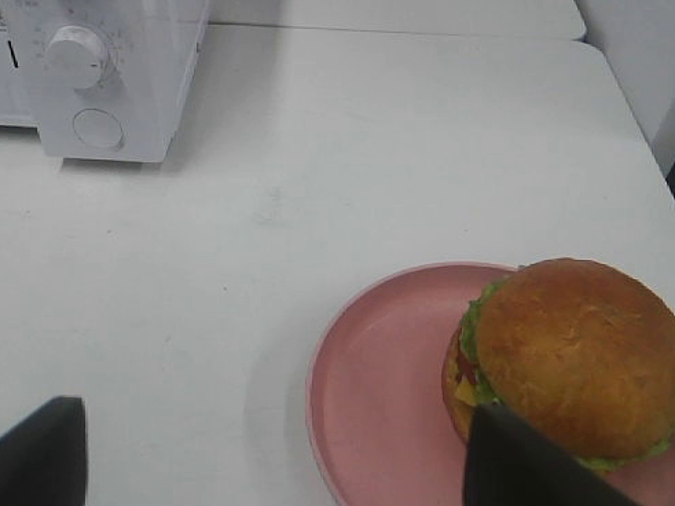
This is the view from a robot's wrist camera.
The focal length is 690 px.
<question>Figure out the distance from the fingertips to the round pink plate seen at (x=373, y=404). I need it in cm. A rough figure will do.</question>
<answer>29 cm.</answer>
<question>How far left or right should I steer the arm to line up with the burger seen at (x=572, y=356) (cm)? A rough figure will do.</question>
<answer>Right: 14 cm.</answer>
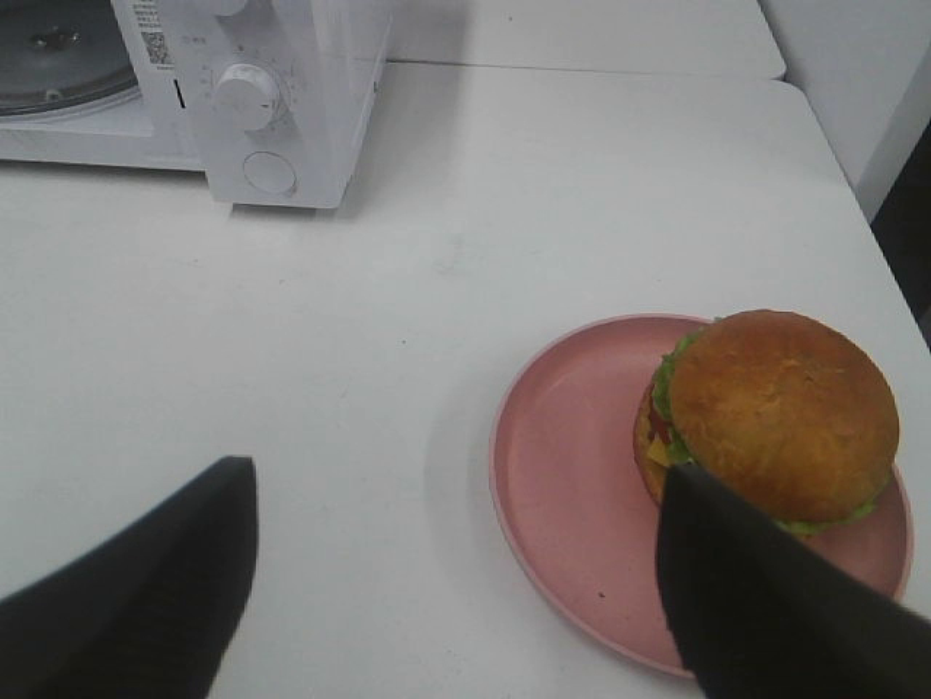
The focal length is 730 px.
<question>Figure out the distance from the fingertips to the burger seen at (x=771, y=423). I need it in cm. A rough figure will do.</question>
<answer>24 cm.</answer>
